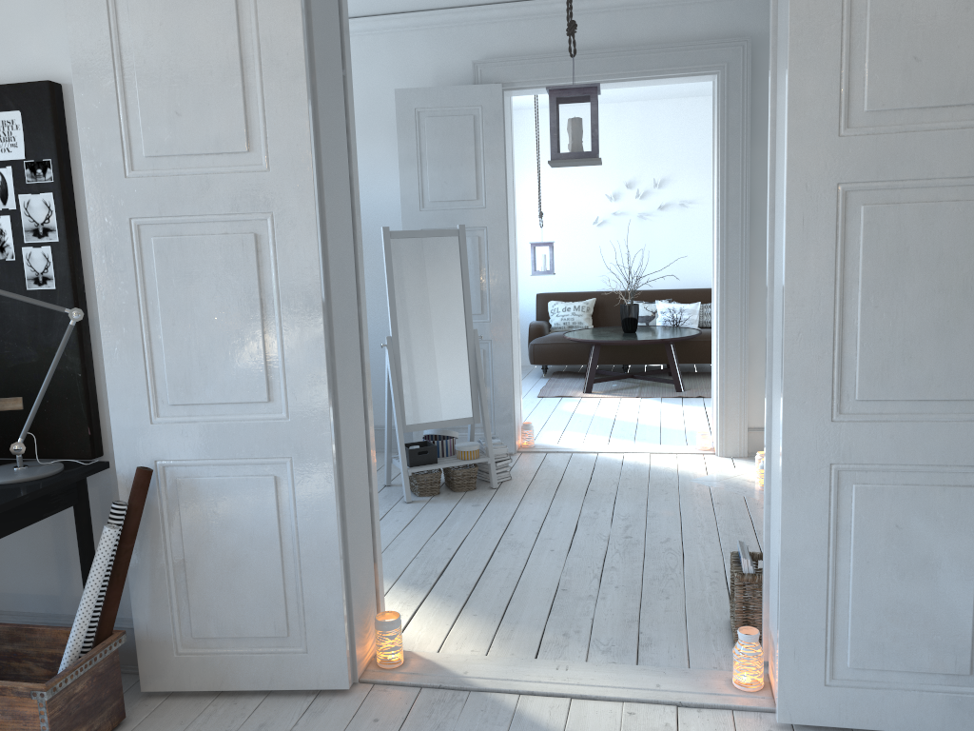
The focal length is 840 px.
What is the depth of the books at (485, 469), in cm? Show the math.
Endpoints: (477, 468), (511, 468)
Real size ~ 19.8 cm
Size in the image = 511 - 477 = 34 px
Depth = focal length * real size / size in the image = 840 * 19.8 / 34 = 489.2 cm
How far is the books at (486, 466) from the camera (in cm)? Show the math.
Endpoints: (478, 466), (510, 466)
Real size ~ 19.1 cm
Size in the image = 510 - 478 = 32 px
Depth = focal length * real size / size in the image = 840 * 19.1 / 32 = 501.4 cm
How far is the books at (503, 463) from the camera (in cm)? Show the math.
Endpoints: (480, 466), (510, 457)
Real size ~ 19.0 cm
Size in the image = sqrt((510 - 480)**2 + (466 - 457)**2) = 31 px
Depth = focal length * real size / size in the image = 840 * 19.0 / 31 = 514.8 cm
